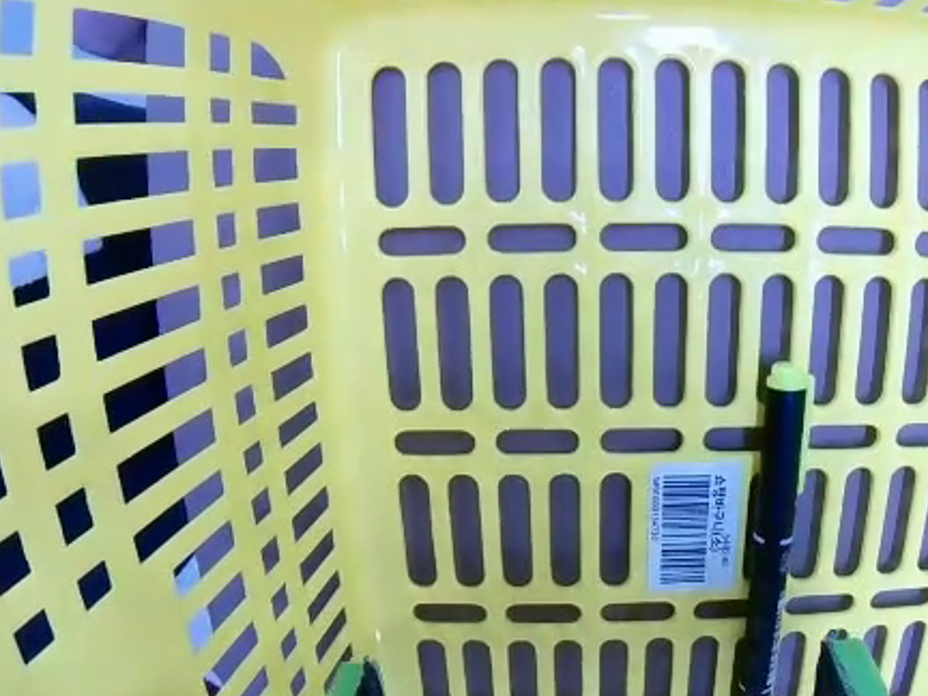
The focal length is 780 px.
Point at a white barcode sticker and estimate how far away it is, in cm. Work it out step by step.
Location: (694, 497)
Opposite edges: (649, 526), (740, 526)
Apparent span = 740 - 649 = 91 px
True span ≈ 2.5 cm
Distance from the camera = focal length * true span / apparent span = 780 * 2.5 / 91 = 21.4 cm
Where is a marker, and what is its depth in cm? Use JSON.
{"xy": [789, 385], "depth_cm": 18.8}
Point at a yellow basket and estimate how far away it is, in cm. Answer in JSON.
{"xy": [250, 413], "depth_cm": 15.6}
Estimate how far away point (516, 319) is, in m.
0.195
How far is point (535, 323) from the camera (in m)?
0.194
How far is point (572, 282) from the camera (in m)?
0.192
